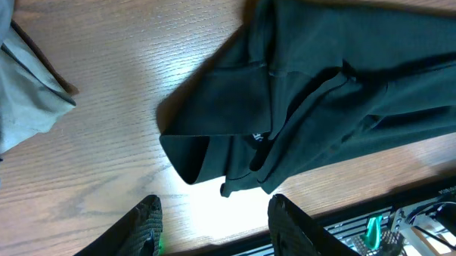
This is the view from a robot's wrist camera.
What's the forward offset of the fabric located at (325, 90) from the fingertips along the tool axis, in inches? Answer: 7 in.
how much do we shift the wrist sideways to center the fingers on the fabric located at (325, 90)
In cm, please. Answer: 11 cm to the right.
